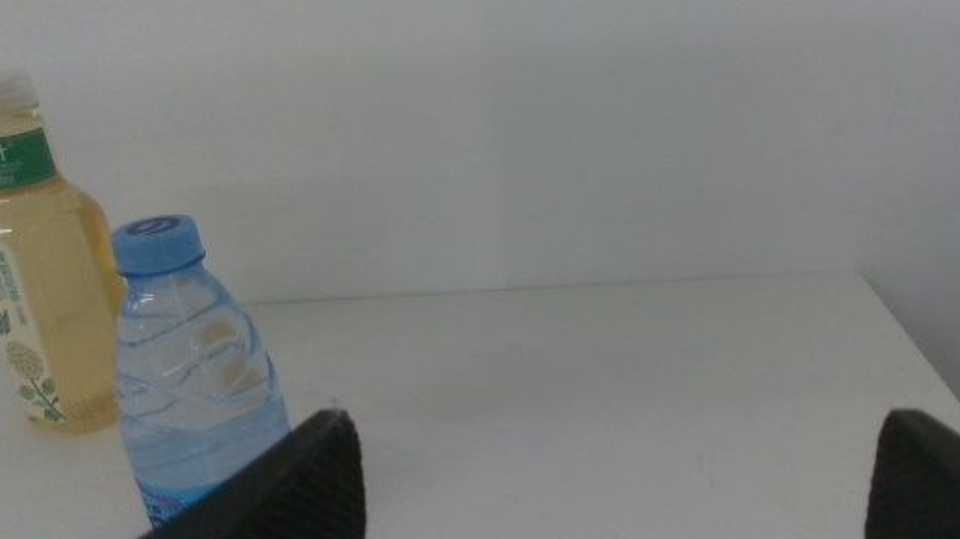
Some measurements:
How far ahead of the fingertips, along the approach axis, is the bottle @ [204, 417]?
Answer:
194 mm
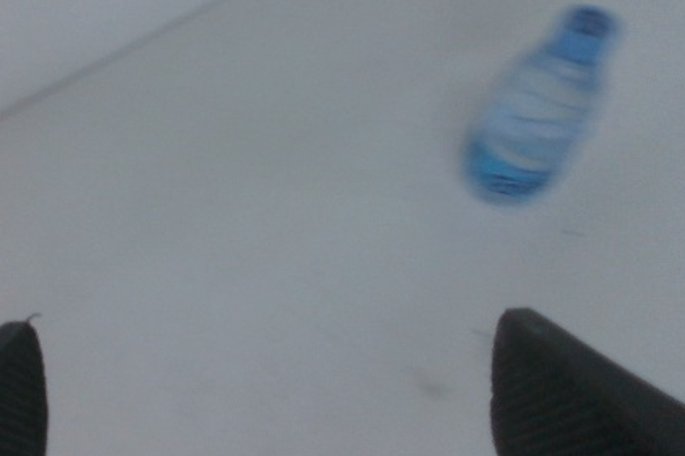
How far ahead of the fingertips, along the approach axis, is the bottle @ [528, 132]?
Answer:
325 mm
